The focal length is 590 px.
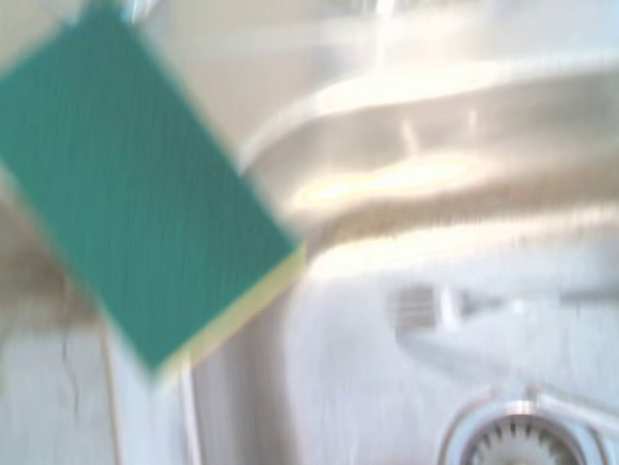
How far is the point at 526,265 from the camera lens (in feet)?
1.341

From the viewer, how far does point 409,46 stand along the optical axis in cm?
42.4

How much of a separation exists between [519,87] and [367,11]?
4.78 inches

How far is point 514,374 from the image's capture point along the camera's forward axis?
0.399 m

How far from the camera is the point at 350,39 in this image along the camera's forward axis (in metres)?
0.422

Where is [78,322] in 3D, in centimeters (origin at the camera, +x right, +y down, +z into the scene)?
(-14.8, 5.7, 38.5)

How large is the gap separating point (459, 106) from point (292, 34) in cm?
12.8

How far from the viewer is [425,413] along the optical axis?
0.393 meters

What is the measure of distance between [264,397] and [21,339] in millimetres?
158

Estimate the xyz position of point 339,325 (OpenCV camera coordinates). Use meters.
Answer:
(0.020, 0.063, 0.396)

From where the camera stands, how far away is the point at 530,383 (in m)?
0.399

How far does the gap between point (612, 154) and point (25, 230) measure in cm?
40.4

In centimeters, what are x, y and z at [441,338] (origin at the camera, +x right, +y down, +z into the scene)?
(8.9, 7.2, 39.9)

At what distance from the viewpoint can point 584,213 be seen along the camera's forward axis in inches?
16.37

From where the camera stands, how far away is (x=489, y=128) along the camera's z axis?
0.419m

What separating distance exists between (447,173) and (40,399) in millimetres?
306

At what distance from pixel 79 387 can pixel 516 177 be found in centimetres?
32.3

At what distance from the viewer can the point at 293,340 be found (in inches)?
15.47
